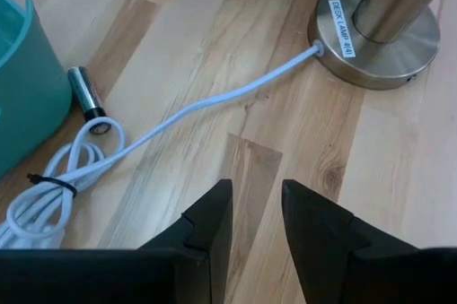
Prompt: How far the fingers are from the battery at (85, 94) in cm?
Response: 14.6 cm

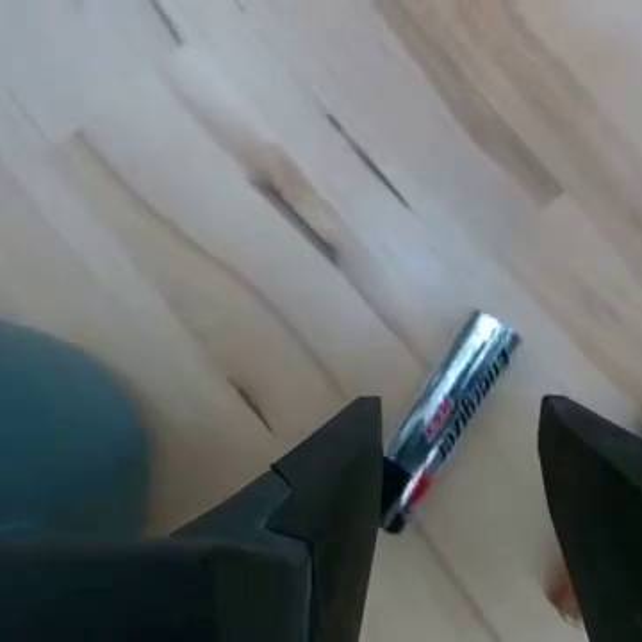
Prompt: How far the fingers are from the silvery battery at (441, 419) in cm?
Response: 1.8 cm

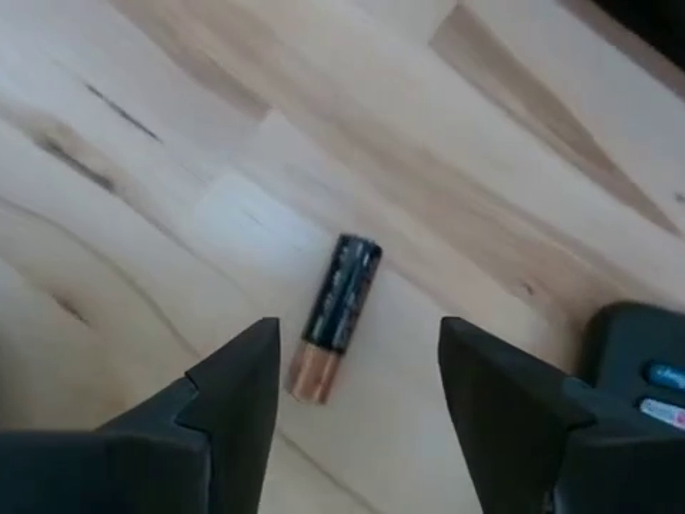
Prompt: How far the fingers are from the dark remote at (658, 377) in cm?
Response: 8.4 cm

